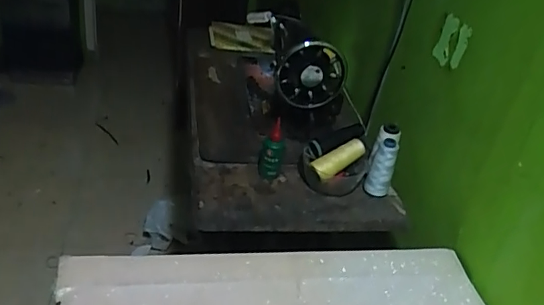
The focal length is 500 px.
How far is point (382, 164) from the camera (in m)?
0.917
